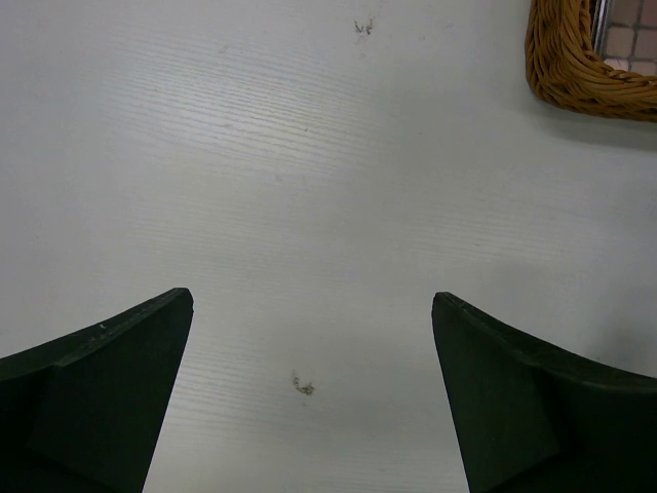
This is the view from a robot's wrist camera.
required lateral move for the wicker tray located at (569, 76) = right
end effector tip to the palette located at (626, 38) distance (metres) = 0.301
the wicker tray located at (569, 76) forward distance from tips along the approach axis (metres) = 0.178
